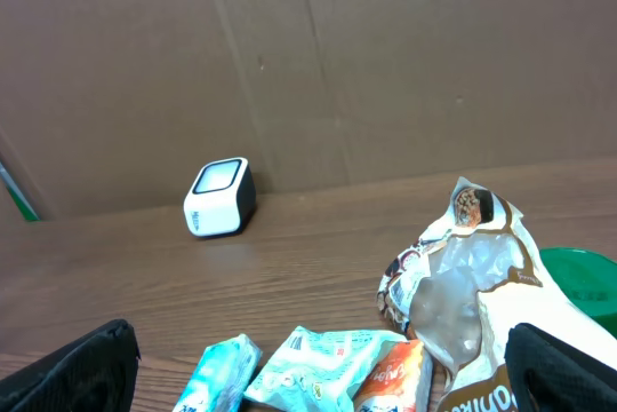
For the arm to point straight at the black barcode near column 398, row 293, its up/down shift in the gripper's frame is 125 mm down.
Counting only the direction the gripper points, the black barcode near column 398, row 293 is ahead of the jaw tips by 180 mm.
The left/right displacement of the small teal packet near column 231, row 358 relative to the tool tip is 81 mm to the left.
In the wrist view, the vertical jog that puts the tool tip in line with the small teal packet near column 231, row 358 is 165 mm down.
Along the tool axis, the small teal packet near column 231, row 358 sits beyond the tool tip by 147 mm.
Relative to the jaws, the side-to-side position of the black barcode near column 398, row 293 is 55 mm to the right.
